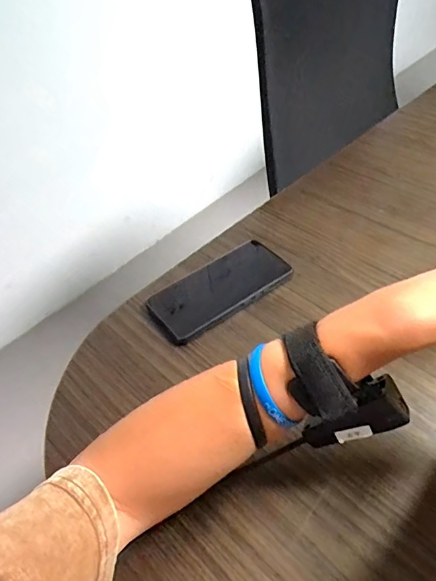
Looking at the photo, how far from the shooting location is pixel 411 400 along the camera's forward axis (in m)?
0.410

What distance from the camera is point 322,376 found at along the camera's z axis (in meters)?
0.261

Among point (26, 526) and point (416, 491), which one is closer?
point (26, 526)

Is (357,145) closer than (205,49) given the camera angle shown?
Yes

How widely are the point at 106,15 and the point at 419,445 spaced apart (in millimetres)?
1108

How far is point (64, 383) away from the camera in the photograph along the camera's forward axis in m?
0.457

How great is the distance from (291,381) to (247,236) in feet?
1.052

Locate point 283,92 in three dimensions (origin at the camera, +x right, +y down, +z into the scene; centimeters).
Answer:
(10.1, -30.6, 68.0)

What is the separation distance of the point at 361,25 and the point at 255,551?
33.03 inches

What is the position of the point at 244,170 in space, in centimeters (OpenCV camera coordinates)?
(12.1, -55.7, 205.1)

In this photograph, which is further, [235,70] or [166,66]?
[235,70]

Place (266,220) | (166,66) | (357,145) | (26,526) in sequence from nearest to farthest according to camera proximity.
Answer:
1. (26,526)
2. (266,220)
3. (357,145)
4. (166,66)

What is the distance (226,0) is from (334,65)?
88.5cm

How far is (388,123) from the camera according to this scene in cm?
76.0

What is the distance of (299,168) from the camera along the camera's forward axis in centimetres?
77.2

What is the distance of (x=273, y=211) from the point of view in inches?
23.62

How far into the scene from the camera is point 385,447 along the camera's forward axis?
1.237 feet

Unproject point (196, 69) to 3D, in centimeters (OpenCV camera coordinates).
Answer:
(-7.4, -76.7, 152.9)

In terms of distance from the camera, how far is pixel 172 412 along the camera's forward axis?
11.35 inches

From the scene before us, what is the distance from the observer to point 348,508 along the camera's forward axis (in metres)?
0.347

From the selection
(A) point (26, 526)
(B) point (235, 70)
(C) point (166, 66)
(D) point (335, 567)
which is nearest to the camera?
(A) point (26, 526)

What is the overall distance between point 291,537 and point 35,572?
0.625ft

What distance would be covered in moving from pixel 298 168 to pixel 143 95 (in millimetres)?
796
